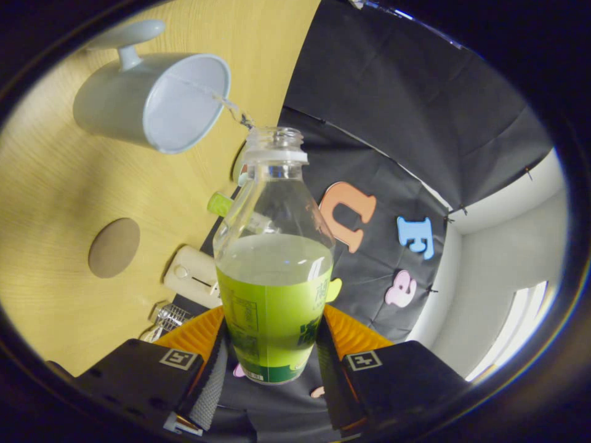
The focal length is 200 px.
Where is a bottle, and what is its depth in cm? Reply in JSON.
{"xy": [274, 262], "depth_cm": 8.1}
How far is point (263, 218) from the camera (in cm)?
8.5
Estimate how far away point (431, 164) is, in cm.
88.8
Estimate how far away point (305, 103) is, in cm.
82.7
